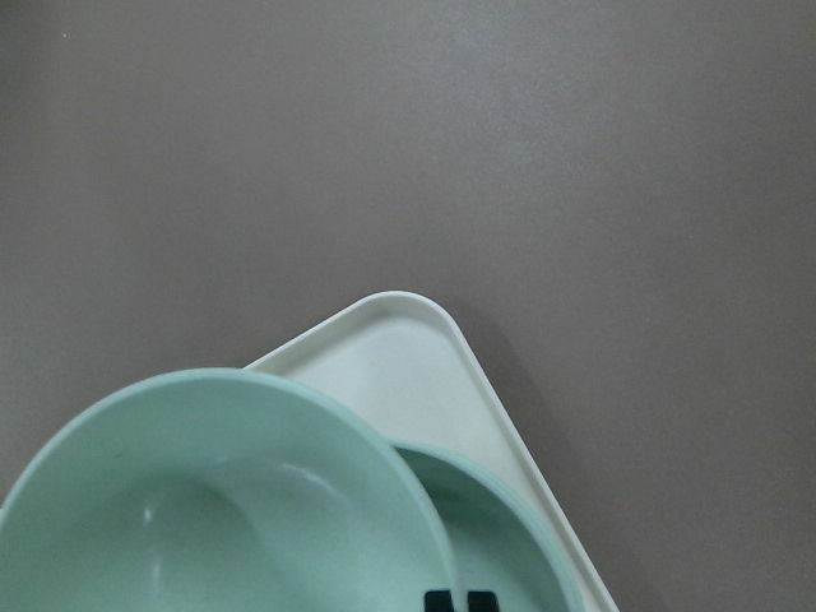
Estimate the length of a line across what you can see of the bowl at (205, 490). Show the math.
True size: about 13.1 cm
Edges: (12, 490), (423, 490)
Apparent size = 423 - 12 = 411 px
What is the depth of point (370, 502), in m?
0.20
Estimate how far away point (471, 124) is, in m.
0.30
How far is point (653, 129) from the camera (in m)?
0.28
